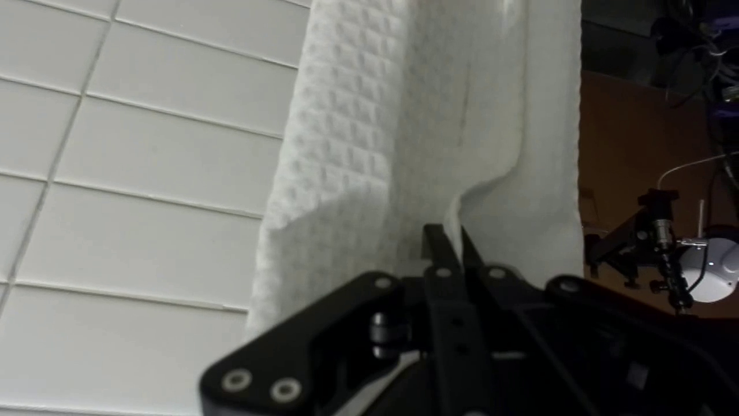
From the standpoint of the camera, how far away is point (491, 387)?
7.4cm

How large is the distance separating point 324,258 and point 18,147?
1.112ft

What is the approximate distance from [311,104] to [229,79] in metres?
0.262

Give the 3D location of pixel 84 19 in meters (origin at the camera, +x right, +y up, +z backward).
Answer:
(-0.259, 0.171, -0.384)

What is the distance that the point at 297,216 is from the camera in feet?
0.533

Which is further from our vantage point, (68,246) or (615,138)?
(615,138)

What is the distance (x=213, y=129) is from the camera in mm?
382

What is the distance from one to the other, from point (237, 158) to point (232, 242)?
7.6 centimetres

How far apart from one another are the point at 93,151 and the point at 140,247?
0.094 meters

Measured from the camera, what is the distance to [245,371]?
0.278ft

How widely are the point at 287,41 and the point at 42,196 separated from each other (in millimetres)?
250

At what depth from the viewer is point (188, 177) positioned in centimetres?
36.7

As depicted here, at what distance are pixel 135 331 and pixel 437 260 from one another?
0.948 ft

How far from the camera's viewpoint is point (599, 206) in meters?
1.474

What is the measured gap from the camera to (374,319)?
4.44 inches

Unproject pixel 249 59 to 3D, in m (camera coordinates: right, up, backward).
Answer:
(-0.115, 0.142, -0.405)

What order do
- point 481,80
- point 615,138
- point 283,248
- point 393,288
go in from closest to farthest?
point 393,288
point 283,248
point 481,80
point 615,138

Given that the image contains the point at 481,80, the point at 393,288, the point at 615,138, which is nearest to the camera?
the point at 393,288

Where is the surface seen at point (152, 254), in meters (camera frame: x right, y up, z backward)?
(-0.178, -0.038, -0.346)

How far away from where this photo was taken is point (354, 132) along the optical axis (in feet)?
0.573

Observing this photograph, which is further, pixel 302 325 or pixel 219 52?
pixel 219 52

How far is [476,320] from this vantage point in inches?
3.78

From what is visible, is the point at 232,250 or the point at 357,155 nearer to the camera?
the point at 357,155
